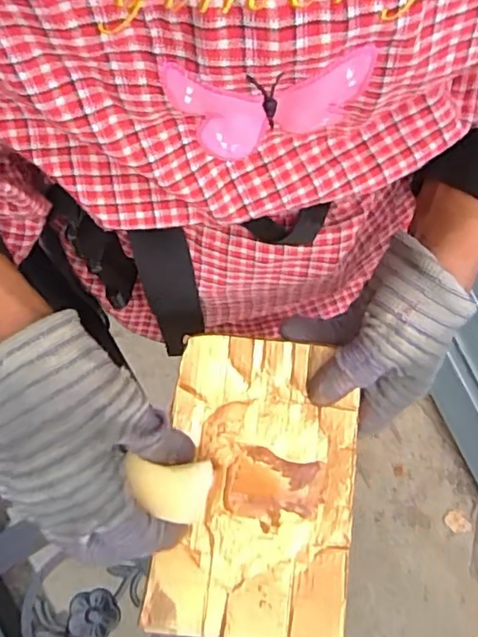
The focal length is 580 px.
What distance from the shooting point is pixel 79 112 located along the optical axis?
0.21 m

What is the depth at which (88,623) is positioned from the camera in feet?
1.34

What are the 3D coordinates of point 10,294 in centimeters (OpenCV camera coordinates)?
(-10.2, -1.1, 26.3)

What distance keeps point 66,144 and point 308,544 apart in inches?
9.55

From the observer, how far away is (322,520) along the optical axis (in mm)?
327

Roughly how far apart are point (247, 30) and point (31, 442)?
18.1 centimetres

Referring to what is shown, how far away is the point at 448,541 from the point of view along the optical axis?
42.22 inches

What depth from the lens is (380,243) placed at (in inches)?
14.76

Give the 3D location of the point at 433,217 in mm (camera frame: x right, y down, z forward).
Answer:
(103, -53, 306)

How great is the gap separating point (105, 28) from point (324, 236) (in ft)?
0.56

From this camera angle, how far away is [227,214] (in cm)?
25.7

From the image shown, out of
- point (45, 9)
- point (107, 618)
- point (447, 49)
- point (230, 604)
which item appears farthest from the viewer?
point (107, 618)

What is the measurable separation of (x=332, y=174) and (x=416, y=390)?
130mm

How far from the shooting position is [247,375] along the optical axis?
0.35 metres

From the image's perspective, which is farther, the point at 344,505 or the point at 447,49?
the point at 344,505

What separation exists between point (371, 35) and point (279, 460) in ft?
0.76

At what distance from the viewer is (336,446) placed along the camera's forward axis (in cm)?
33.6

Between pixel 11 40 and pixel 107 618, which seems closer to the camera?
pixel 11 40

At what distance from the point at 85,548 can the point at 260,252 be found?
0.17 m

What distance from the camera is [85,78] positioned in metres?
0.20

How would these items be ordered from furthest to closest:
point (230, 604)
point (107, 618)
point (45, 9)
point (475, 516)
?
point (475, 516) > point (107, 618) > point (230, 604) > point (45, 9)

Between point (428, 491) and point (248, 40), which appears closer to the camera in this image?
point (248, 40)

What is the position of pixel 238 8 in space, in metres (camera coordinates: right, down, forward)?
(0.000, -0.089, 0.170)
